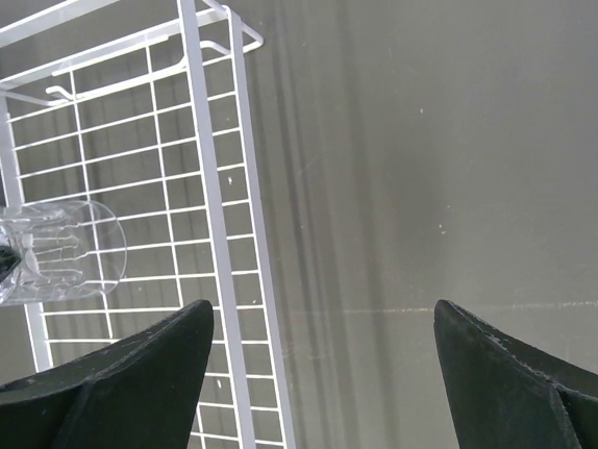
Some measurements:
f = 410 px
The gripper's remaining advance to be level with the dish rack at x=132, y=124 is 25.9 centimetres.
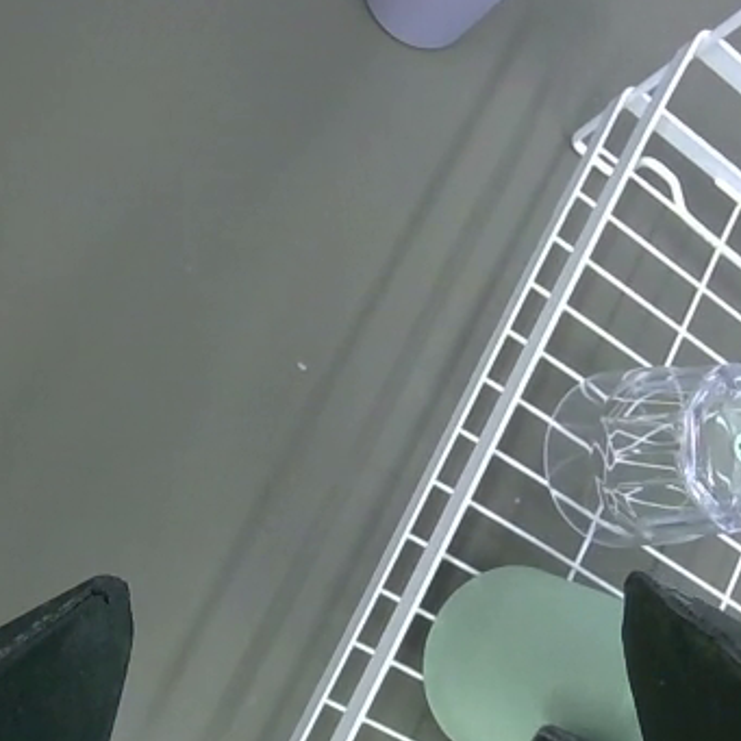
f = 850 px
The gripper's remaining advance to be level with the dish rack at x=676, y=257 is 32.0 centimetres.
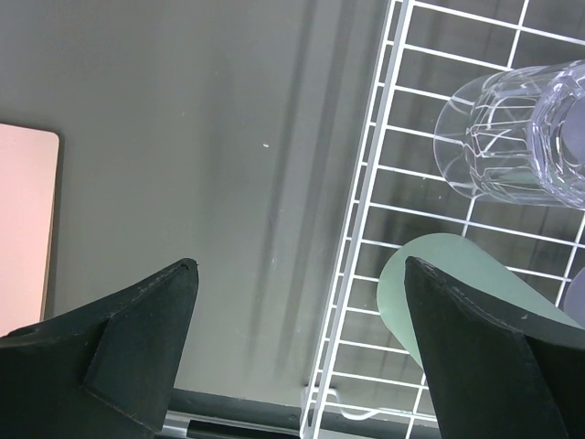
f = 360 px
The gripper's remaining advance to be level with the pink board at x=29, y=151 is 13.1 centimetres.
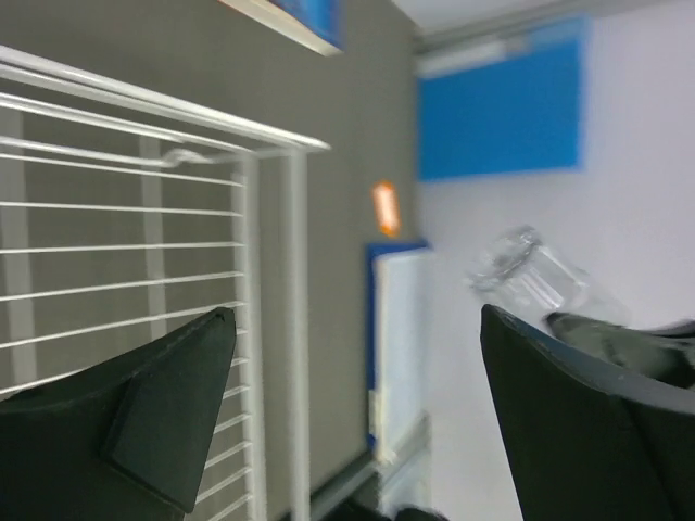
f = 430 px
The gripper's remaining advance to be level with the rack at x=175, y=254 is 15.9 centimetres.
